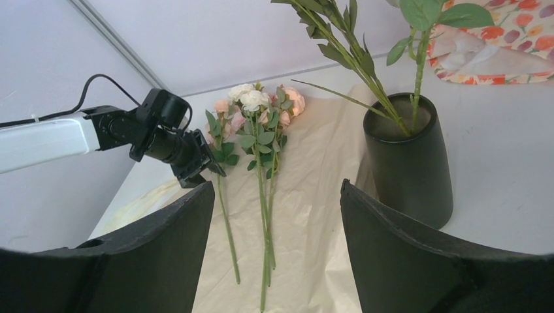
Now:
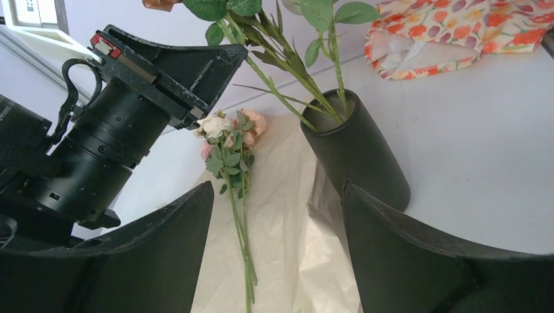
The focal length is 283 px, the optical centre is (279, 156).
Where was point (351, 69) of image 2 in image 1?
[404, 62]
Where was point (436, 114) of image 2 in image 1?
[495, 130]
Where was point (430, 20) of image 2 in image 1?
[511, 23]
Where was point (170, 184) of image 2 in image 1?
hidden
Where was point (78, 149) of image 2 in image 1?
moved
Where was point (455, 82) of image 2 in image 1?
[523, 98]
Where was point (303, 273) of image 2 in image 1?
[329, 273]
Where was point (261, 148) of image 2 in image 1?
[296, 130]
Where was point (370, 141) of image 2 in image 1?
[434, 156]
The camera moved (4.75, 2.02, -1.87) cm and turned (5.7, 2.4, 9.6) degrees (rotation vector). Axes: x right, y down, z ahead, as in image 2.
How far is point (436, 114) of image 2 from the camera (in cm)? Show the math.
In image 1: (495, 130)
Lens distortion: small
Without the rotation = (495, 130) rotated by (-5.7, -2.4, -9.6) degrees = (470, 125)
Shift in x = 470 - 436 = 34 px
Pixels from centre = 470 - 279 = 191 px
Depth = (focal length * move right - pixels from centre * move ahead) / shift = (283 * 4.75 - 191 * (-1.87)) / 34 = (1344.25 - (-357.17)) / 34 = 1701.42 / 34 = 50.0 cm
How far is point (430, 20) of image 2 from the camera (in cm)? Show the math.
In image 1: (511, 23)
Lens distortion: small
Without the rotation = (511, 23) rotated by (-5.7, -2.4, -9.6) degrees = (461, 27)
Shift in x = 461 - 430 = 31 px
Pixels from centre = 461 - 279 = 182 px
Depth = (focal length * move right - pixels from centre * move ahead) / shift = (283 * 4.75 - 182 * (-1.87)) / 31 = (1344.25 - (-340.34)) / 31 = 1684.59 / 31 = 54.3 cm
